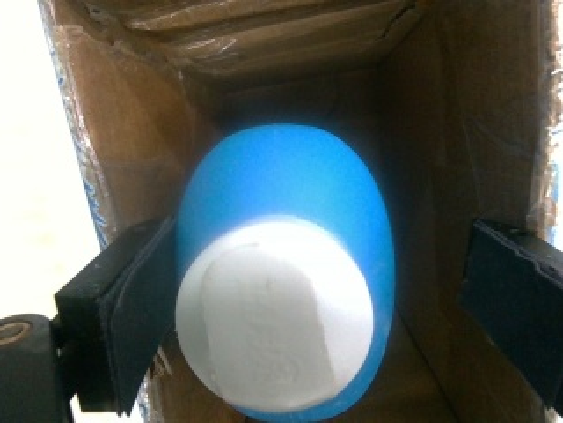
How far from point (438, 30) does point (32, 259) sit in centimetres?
30.1

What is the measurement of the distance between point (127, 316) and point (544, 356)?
0.245 ft

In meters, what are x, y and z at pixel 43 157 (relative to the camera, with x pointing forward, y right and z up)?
(0.267, -0.167, 0.038)

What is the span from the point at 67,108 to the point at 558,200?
0.110 metres

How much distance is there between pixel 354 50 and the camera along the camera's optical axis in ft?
0.582

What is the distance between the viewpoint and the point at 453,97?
12.1cm

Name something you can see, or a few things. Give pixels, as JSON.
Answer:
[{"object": "blue bottle", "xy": [287, 265]}, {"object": "white cap", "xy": [277, 312]}]

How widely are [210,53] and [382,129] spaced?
0.117 meters

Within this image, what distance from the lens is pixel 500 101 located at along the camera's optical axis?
0.308 ft

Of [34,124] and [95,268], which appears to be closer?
[95,268]

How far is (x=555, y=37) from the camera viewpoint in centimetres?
7.5

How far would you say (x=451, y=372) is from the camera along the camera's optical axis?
148mm

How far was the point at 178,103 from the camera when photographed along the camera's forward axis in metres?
0.142

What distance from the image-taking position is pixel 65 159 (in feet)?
0.864

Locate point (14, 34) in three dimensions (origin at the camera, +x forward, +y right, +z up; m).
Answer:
(0.254, -0.178, 0.118)

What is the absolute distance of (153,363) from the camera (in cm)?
8.7

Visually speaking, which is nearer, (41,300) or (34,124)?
(34,124)

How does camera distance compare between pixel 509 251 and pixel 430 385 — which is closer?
pixel 509 251
